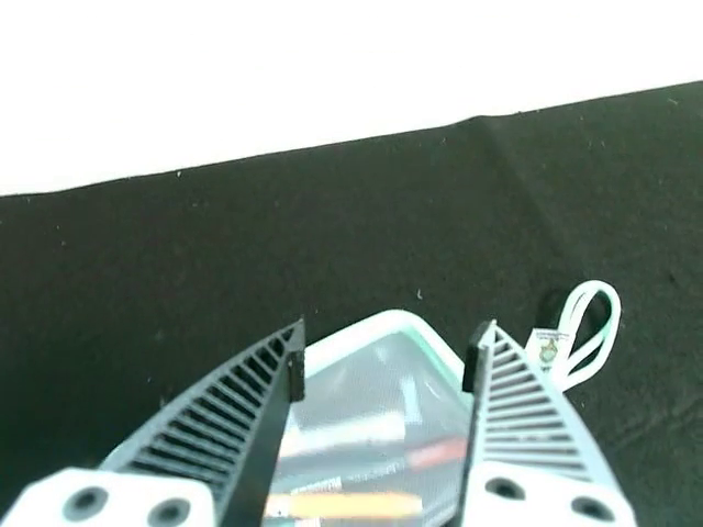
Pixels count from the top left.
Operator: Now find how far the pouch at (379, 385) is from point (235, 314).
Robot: 4.0 inches
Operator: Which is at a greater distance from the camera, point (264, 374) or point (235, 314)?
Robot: point (235, 314)
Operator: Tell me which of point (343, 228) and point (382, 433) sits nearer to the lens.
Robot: point (382, 433)
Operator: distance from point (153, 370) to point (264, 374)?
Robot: 8.5 inches
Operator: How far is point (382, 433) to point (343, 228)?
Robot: 5.7 inches
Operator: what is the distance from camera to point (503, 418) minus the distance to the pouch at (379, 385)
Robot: -8.4 inches
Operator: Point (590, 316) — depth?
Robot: 13.3 inches
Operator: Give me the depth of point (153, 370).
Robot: 11.8 inches
